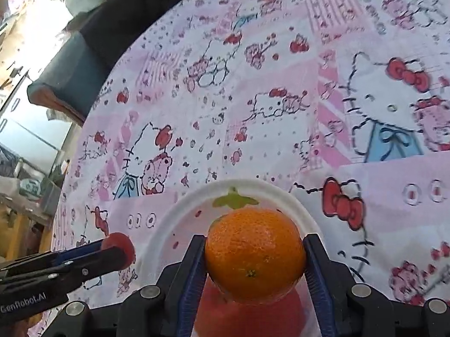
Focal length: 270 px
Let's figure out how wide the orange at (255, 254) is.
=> I'd say 4.0 centimetres.
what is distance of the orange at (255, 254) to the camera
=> I'd estimate 9.7 centimetres.
